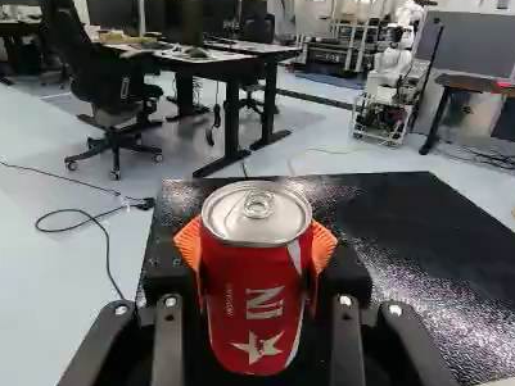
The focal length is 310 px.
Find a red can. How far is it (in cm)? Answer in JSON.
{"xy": [257, 222], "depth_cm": 14.7}
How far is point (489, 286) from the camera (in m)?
0.318
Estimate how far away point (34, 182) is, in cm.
190.4
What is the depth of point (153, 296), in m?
0.134
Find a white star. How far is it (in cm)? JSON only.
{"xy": [267, 348], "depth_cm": 16.9}
